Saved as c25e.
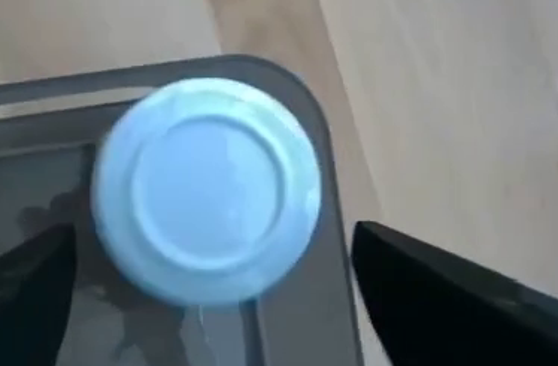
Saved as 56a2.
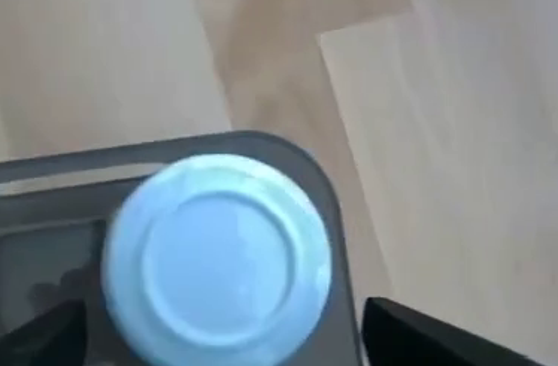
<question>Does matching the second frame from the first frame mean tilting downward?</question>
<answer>no</answer>
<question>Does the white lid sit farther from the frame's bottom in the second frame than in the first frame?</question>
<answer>no</answer>
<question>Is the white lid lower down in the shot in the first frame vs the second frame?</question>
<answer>no</answer>
